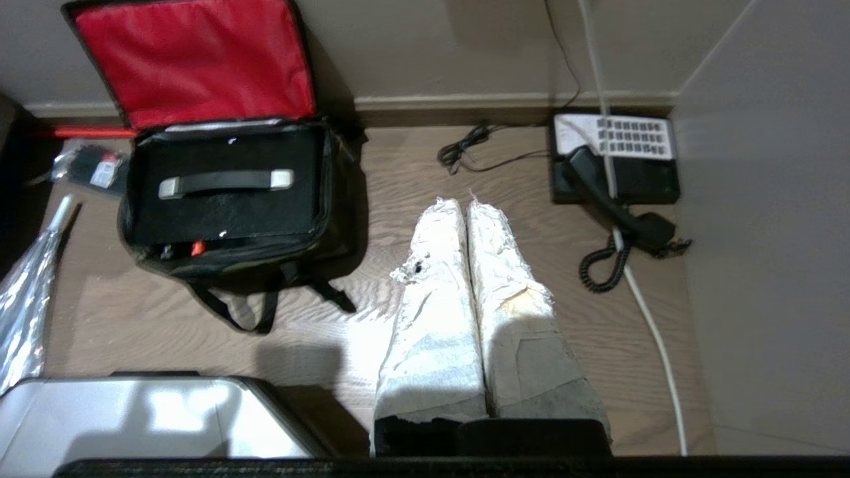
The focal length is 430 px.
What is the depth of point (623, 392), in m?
0.671
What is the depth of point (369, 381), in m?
0.690
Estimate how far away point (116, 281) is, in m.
0.759
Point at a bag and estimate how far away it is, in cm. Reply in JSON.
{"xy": [237, 211], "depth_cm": 62.6}
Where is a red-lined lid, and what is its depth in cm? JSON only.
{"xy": [202, 58], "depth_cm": 60.5}
